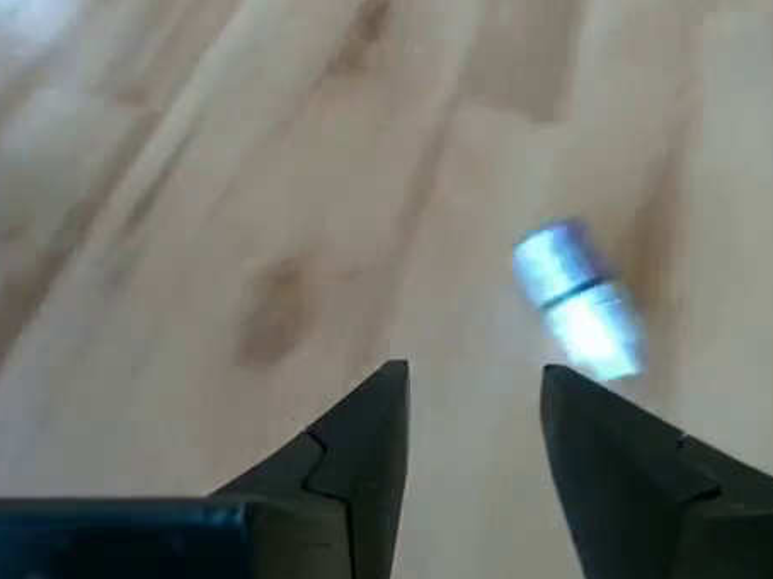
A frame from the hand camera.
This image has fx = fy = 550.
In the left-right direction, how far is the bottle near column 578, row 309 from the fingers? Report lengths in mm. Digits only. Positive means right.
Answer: 31
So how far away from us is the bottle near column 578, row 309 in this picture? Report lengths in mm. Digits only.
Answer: 160
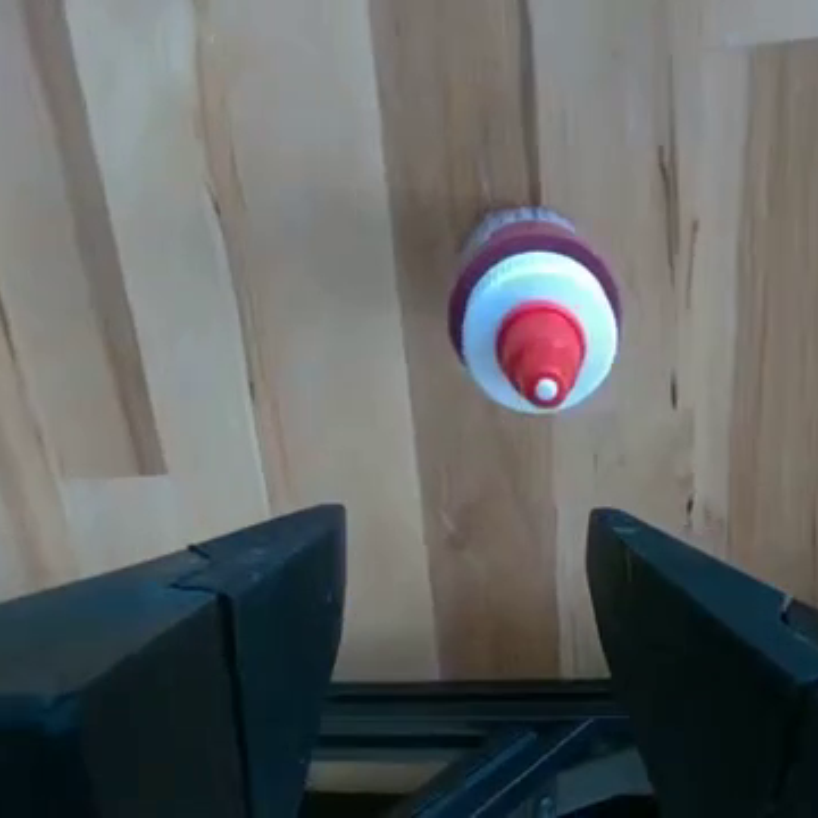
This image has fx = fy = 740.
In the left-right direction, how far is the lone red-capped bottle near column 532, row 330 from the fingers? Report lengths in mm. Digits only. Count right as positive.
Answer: 11
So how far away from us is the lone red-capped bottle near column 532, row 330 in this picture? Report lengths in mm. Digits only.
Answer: 125
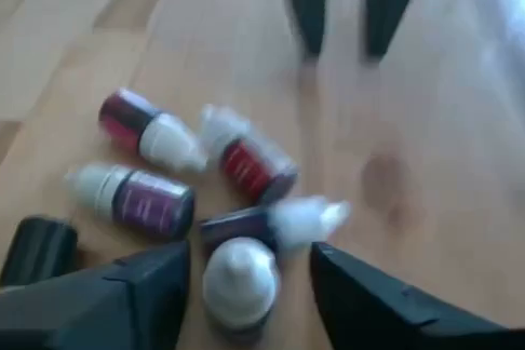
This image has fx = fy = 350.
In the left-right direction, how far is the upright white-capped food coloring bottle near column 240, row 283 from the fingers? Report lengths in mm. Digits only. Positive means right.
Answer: -6
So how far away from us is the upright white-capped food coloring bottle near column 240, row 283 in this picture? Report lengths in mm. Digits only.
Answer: 78
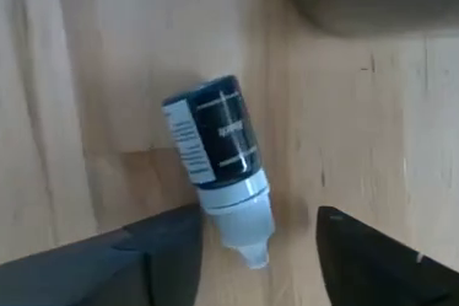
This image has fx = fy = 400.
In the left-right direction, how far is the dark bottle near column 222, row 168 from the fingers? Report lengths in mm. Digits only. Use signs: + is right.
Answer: -11
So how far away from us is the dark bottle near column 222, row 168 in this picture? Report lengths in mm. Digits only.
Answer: 93
